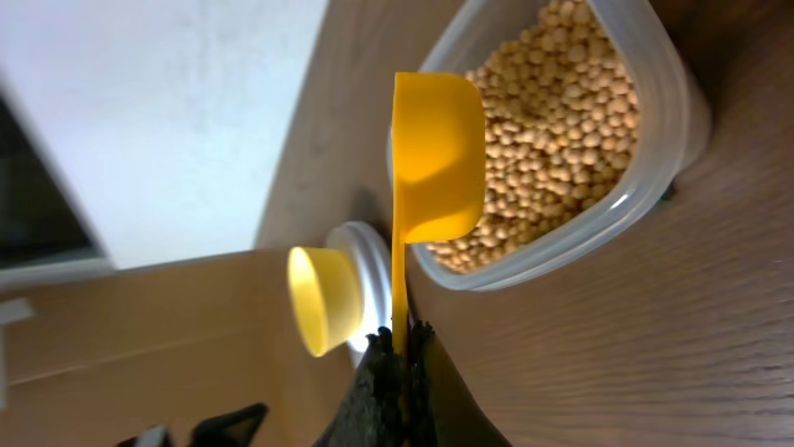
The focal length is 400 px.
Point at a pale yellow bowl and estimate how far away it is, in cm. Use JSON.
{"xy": [320, 272], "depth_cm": 39.5}
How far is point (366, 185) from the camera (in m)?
0.465
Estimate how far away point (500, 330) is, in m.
0.298
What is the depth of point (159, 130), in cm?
62.0
